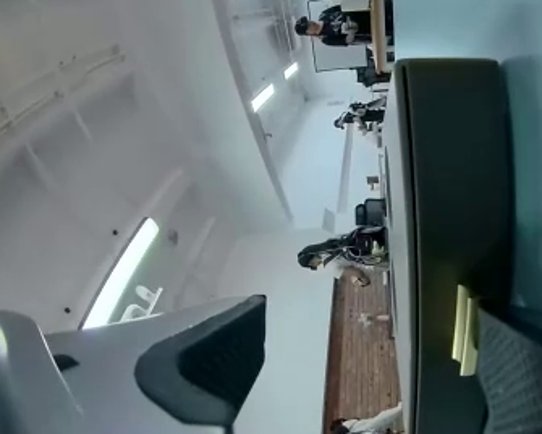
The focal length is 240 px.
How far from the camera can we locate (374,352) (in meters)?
2.387

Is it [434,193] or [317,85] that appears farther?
[317,85]

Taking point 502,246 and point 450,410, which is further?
point 450,410

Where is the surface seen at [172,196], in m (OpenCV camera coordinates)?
(-1.214, -0.228, 3.124)

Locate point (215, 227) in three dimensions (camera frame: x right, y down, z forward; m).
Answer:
(-0.824, 0.159, 3.866)

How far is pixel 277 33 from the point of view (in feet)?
17.400

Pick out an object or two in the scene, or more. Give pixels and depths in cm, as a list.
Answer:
- brass handle (466, 331): 6.5 cm

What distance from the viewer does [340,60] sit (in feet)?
10.651

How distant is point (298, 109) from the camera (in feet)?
19.991

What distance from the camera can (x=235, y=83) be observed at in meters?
2.327

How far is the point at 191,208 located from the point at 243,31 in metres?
3.539

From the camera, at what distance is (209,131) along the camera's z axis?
9.460ft

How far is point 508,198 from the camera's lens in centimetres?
6.7

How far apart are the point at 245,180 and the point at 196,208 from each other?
2.726ft

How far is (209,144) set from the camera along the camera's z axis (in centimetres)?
302.6

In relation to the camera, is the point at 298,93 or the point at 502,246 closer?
the point at 502,246

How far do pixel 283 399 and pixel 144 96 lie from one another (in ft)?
12.004

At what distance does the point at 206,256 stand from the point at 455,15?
3.772m
